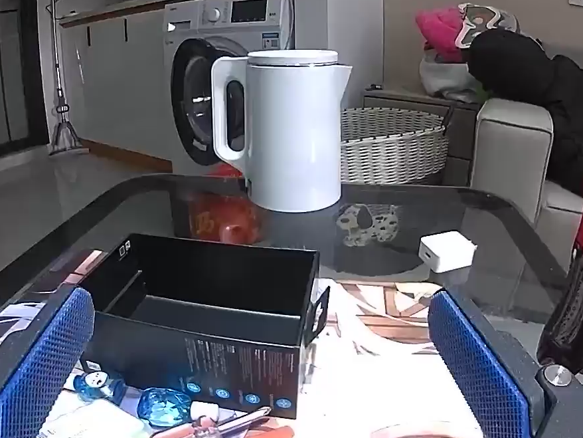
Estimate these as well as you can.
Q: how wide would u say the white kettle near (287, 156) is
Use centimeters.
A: 19
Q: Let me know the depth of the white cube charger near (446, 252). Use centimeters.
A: 41
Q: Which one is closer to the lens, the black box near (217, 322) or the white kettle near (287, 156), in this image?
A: black box
